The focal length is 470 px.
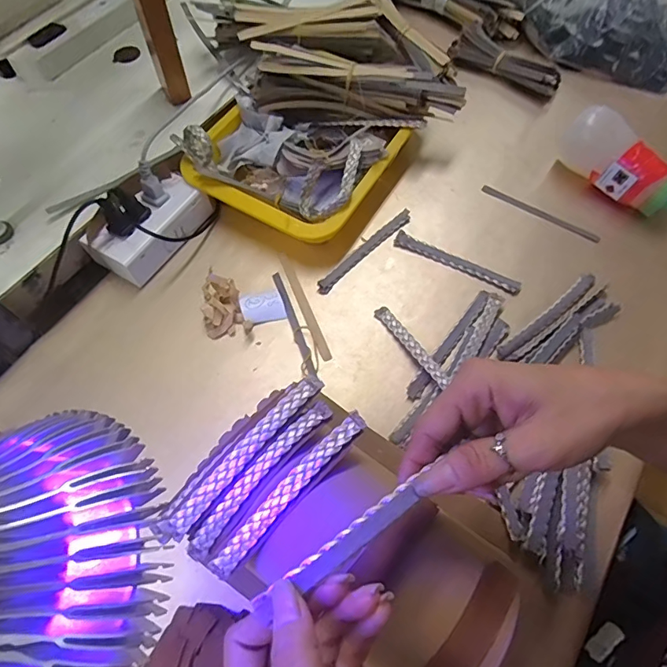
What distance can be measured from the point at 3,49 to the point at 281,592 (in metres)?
0.699

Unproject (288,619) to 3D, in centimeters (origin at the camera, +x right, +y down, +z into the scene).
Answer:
(-1.9, 12.2, 20.2)

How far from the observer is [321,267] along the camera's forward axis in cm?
49.5

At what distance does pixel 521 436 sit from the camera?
231mm

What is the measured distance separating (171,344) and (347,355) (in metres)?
0.170

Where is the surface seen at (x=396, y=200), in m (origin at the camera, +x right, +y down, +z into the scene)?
(0.070, -0.147, 0.522)

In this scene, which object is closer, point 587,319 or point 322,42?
point 587,319

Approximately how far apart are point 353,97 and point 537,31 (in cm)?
28.7

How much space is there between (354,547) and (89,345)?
1.128 feet

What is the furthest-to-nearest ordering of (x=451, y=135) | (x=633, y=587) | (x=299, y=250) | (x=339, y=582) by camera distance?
1. (x=451, y=135)
2. (x=299, y=250)
3. (x=633, y=587)
4. (x=339, y=582)

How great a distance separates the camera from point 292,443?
0.299 metres

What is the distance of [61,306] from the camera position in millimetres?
561

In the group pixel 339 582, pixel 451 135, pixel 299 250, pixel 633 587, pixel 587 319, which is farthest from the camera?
pixel 451 135

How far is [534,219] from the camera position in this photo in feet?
1.683

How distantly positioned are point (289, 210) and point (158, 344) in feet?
0.623

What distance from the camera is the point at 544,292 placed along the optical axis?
473 millimetres

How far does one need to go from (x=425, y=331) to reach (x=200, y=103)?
14.48 inches

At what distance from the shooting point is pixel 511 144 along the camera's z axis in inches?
21.94

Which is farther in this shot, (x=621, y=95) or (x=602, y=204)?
(x=621, y=95)

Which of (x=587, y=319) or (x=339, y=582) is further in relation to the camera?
(x=587, y=319)

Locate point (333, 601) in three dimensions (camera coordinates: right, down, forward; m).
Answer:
(0.000, 0.123, 0.217)

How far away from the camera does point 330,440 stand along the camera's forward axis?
0.301 metres

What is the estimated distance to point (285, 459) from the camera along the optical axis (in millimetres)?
293
